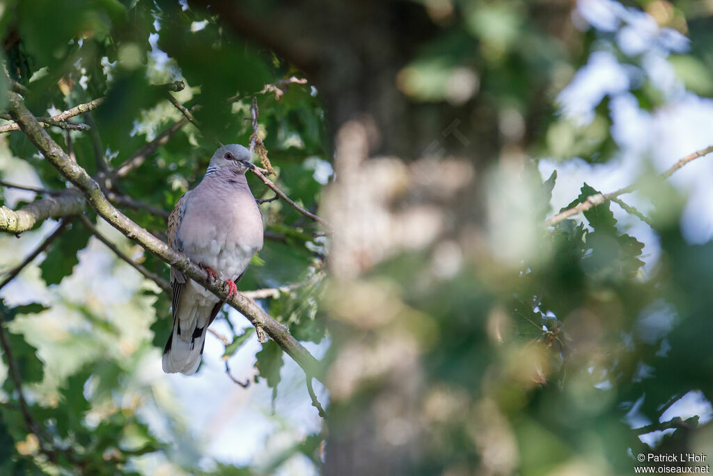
Q1. Any idea how far the point at (297, 384) is from the tree branch @ (153, 241) (cm)?
A1. 30.5

Q2. What's the z-distance of the thin twig @ (124, 257) from the camera (cm)?
A2. 120.6

Q3. Any idea how far the thin twig @ (124, 257) is from the point at (345, 182) (cm)?
A3. 42.0

